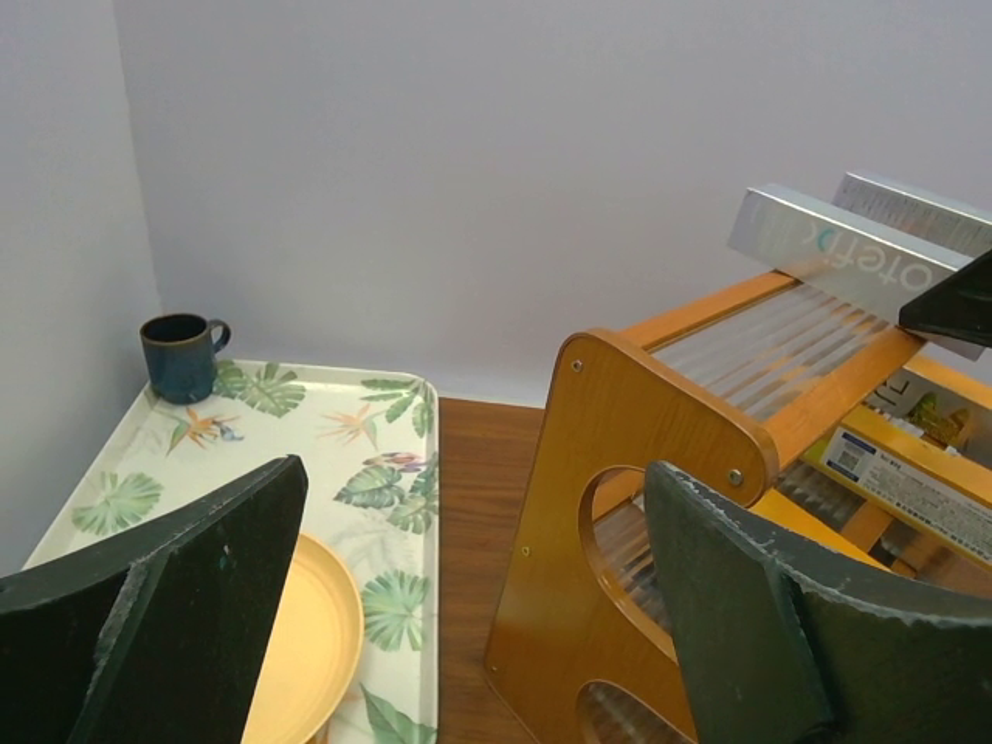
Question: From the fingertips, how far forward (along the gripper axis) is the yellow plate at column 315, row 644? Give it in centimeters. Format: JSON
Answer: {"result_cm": 6.6}

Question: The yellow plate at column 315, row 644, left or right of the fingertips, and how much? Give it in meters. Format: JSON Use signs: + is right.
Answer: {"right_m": -0.129}

